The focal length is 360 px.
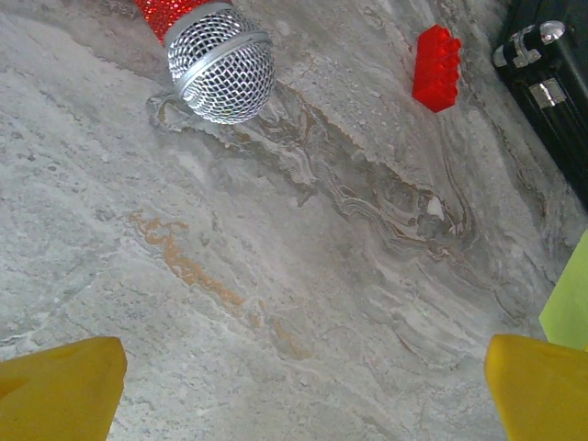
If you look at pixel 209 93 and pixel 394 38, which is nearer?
pixel 209 93

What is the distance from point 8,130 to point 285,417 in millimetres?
190

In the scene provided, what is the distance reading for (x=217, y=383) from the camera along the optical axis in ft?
0.59

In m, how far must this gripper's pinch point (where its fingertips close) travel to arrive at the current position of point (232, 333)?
0.10

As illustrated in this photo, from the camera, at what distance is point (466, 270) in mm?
309

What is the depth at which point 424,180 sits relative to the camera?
0.29 metres

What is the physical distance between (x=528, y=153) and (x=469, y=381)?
0.876 feet

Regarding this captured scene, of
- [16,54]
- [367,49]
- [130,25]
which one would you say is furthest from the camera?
[367,49]

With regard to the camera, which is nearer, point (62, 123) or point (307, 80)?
point (62, 123)

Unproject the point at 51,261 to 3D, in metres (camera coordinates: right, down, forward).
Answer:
(-0.103, 0.017, 0.148)

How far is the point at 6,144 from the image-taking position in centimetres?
14.5

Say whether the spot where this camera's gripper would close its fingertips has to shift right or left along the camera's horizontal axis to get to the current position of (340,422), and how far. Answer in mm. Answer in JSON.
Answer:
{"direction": "right", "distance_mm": 24}

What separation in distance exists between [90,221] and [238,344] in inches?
3.68

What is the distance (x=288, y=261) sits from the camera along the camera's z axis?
0.21 m

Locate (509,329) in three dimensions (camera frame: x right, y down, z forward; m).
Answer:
(0.198, 0.102, 0.336)

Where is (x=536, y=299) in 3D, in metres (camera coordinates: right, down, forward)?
(0.247, 0.081, 0.371)

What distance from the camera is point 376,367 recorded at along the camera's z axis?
0.24m

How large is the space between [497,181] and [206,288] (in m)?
0.31

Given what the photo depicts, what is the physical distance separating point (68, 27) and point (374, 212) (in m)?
0.20

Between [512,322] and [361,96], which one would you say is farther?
[512,322]

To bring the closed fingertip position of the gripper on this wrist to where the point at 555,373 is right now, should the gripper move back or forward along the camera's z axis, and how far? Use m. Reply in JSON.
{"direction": "back", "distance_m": 0.024}

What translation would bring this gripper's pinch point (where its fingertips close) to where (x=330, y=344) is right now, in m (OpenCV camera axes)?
(0.018, 0.041, 0.127)

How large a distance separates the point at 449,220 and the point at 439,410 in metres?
0.15

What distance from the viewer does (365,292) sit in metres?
0.24

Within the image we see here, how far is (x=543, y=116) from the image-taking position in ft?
1.32

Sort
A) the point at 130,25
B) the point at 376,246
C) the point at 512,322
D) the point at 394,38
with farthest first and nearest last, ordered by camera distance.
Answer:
the point at 512,322 → the point at 394,38 → the point at 376,246 → the point at 130,25

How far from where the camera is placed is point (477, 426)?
29.0 centimetres
